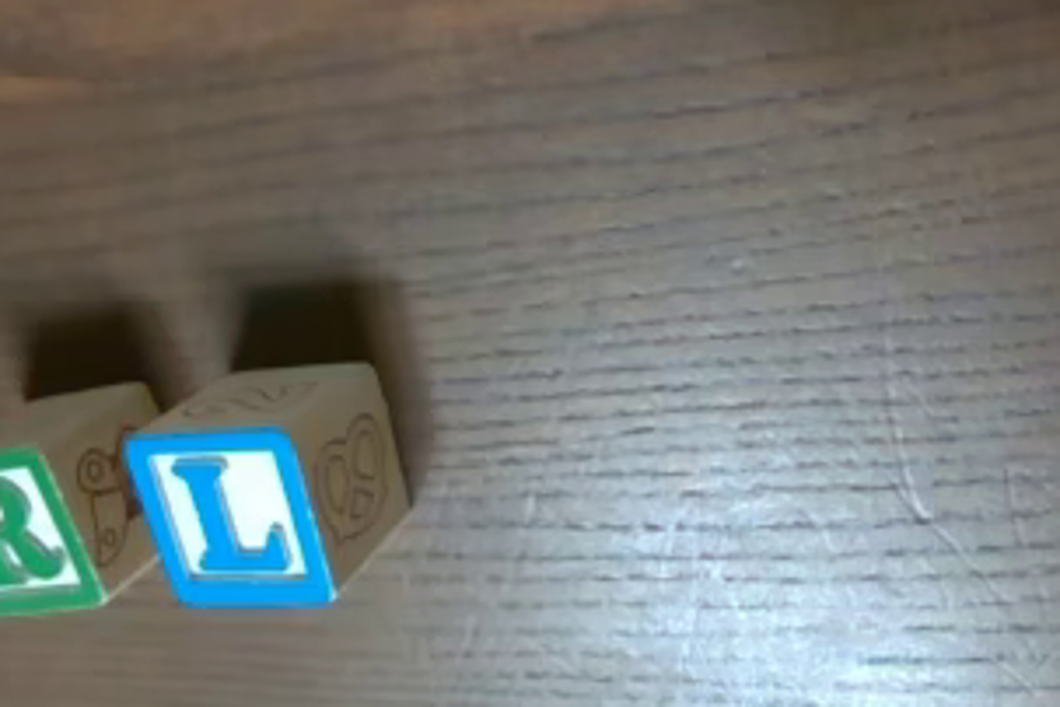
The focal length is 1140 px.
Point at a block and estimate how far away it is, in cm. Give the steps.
Location: (271, 481)
Edges: (150, 527), (396, 457)
Apparent size = √((396 - 150)² + (527 - 457)²) = 256 px
Physical size ≈ 4.0 cm
Depth = focal length × physical size / apparent size = 1140 × 4.0 / 256 = 17.8 cm
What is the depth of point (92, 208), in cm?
19.4
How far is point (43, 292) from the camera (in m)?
0.203
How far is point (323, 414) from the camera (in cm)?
17.8
